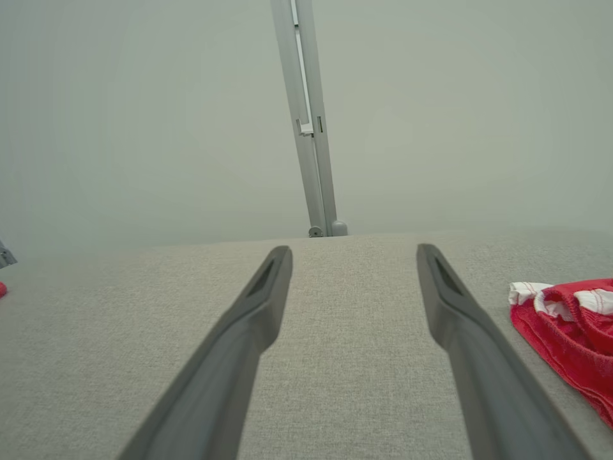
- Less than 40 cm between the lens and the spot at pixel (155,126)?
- no
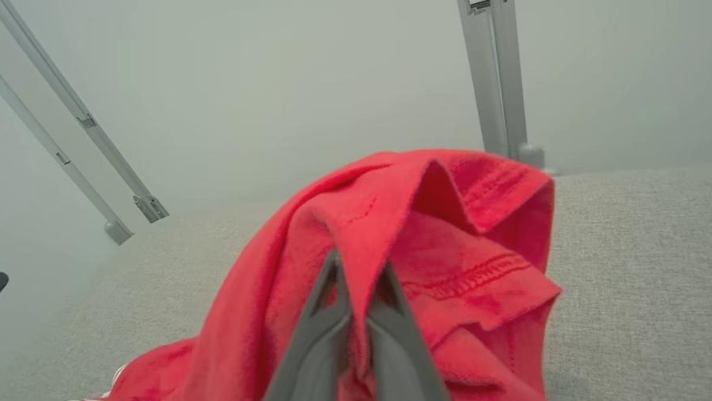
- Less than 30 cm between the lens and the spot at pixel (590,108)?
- no
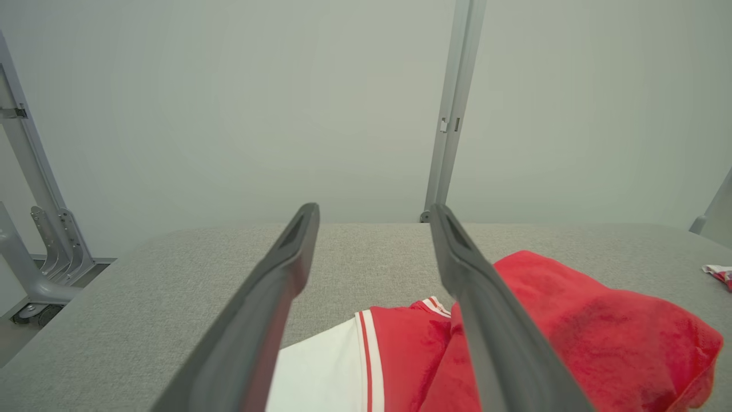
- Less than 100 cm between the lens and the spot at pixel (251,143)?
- yes
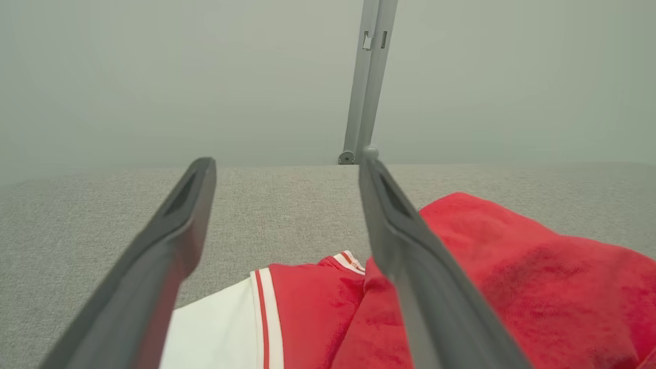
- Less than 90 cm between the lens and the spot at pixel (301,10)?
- yes
